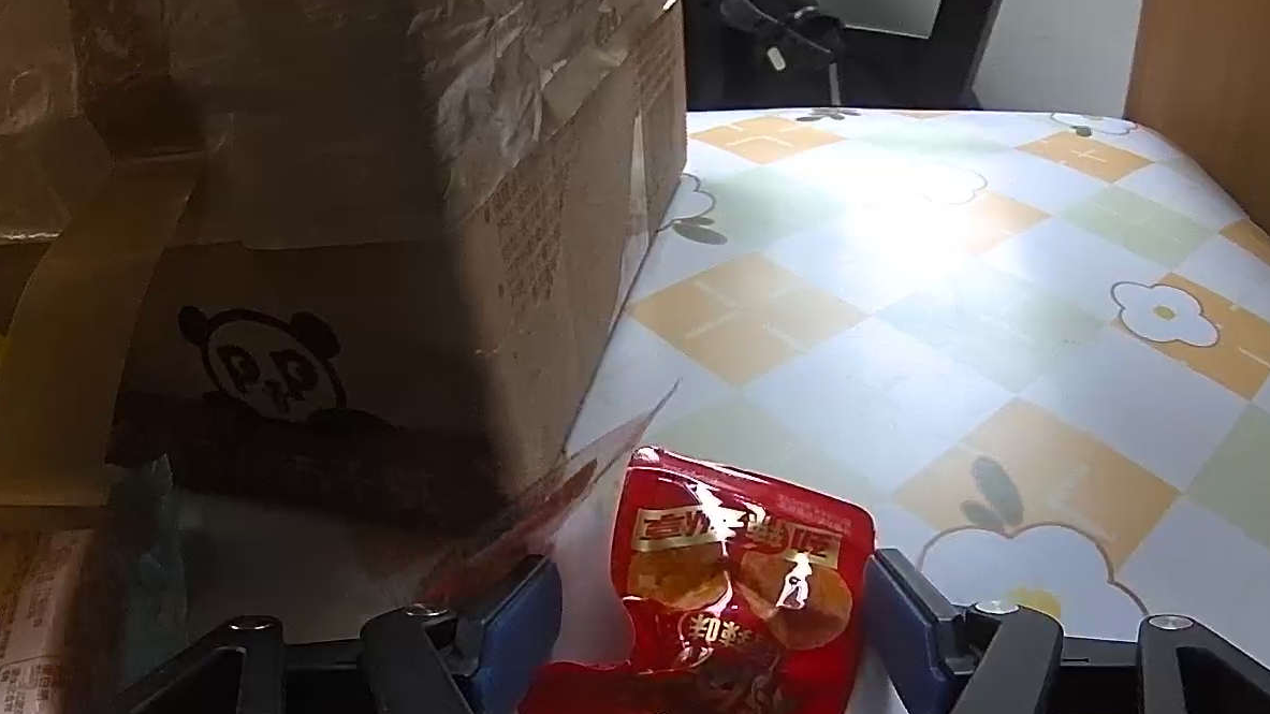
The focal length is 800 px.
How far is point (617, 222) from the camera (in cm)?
23.4
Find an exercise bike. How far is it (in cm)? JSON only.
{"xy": [760, 44], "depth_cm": 75.5}
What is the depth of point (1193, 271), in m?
0.269
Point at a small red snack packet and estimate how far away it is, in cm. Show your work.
Location: (736, 572)
Opposite edges: (616, 591), (853, 682)
Size in the image = sqrt((853 - 616)**2 + (682 - 591)**2) = 254 px
True size ~ 4.2 cm
Depth = focal length * true size / size in the image = 800 * 4.2 / 254 = 13.2 cm
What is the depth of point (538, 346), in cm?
17.6
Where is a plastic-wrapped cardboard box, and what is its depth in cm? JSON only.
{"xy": [289, 92], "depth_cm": 11.1}
